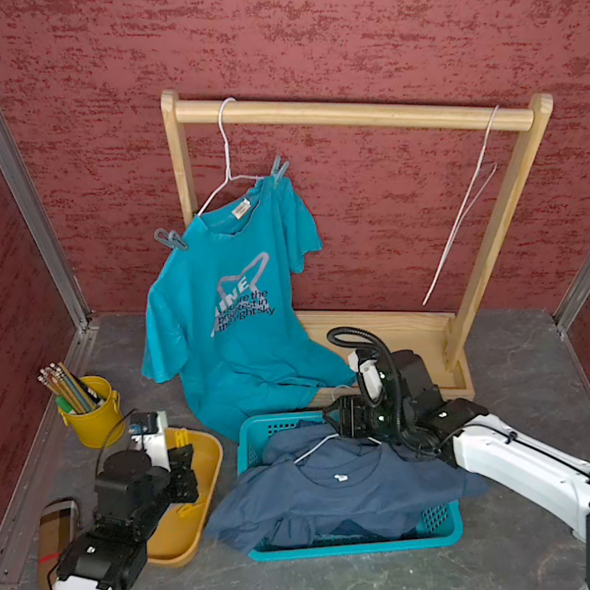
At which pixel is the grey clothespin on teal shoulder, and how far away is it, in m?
(173, 239), 0.709 m
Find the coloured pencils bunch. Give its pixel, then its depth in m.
(74, 394), 0.926 m
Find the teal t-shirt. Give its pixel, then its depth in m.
(227, 317), 0.993 m
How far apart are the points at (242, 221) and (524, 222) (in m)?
0.611
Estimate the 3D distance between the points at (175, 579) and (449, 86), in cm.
94.6
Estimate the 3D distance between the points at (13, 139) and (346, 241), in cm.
66.6
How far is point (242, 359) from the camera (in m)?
1.054
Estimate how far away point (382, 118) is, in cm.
70.5
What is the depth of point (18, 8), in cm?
76.8
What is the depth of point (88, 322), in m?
1.251
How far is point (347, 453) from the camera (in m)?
0.852
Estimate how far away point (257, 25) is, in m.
0.776
